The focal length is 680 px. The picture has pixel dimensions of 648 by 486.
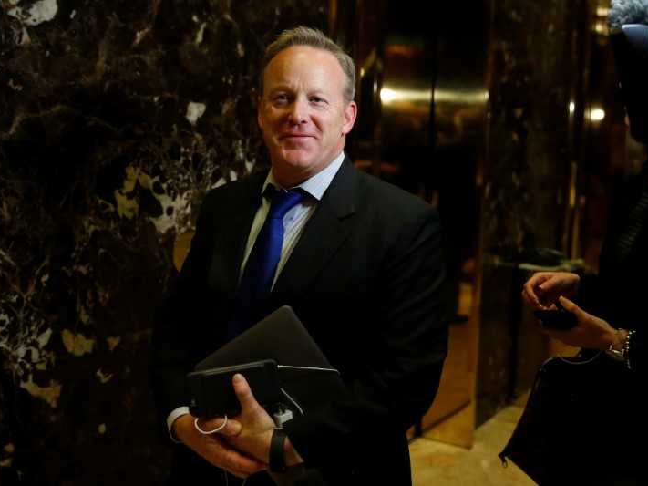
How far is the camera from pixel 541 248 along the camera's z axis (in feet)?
13.7

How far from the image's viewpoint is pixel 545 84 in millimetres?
4142

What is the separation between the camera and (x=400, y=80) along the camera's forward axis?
3210 millimetres

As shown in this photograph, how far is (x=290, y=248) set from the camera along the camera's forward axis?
1520 millimetres

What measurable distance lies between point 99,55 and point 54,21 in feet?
0.51

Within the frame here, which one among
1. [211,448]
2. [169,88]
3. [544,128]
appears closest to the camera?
[211,448]

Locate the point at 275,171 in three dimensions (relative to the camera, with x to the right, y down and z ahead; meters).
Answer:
(-0.11, -0.17, 1.60)

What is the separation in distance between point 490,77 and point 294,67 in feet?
7.47

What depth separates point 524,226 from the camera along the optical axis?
4114mm

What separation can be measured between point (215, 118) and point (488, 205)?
1.91 meters

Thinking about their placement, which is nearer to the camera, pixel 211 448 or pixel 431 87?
pixel 211 448

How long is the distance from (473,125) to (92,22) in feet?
7.07

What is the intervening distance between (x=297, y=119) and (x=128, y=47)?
2.78ft

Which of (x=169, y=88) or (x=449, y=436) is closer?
(x=169, y=88)

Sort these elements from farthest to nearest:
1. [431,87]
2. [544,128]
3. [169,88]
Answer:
1. [544,128]
2. [431,87]
3. [169,88]

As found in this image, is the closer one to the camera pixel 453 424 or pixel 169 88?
pixel 169 88

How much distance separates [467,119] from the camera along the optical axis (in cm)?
357

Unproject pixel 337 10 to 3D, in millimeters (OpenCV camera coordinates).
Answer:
(56, -950, 2775)

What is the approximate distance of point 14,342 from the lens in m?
1.89

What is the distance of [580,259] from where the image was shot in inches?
169

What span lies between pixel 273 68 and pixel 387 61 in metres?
1.66

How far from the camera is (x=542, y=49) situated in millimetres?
4088

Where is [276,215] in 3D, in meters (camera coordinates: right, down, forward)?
(-0.11, -0.06, 1.55)
